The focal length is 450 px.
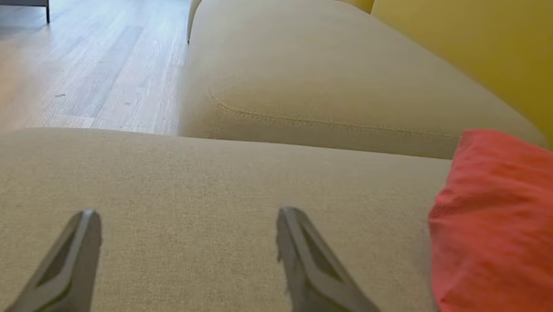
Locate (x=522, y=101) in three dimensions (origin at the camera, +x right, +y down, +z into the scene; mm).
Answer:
(402, -92, 833)

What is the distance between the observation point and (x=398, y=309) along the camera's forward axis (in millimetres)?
287

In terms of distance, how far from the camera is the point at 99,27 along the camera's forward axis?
191.8 centimetres

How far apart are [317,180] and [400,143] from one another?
0.341 metres

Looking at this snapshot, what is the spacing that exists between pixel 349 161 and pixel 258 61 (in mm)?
380

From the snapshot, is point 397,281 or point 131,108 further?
point 131,108

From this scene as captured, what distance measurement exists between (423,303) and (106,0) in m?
2.506

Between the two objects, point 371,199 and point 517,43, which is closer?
point 371,199

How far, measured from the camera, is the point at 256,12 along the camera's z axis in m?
1.126

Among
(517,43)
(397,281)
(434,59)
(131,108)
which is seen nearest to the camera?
(397,281)

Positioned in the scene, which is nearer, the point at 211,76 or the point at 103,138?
the point at 103,138

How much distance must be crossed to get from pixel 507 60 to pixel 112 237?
808mm

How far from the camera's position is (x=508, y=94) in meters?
0.864

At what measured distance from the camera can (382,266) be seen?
31.9 cm

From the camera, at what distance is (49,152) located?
382mm

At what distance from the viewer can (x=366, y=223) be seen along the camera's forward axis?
14.22 inches

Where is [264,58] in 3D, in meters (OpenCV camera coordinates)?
(-0.023, -0.174, 0.804)

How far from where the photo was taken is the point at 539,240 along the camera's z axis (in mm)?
266

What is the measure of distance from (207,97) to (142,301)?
0.455 metres

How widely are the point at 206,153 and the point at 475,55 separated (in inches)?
28.75

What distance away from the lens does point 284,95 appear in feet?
2.281

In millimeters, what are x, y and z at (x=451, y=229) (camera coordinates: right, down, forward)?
(105, 44, 300)

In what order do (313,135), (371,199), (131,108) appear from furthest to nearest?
(131,108) > (313,135) > (371,199)
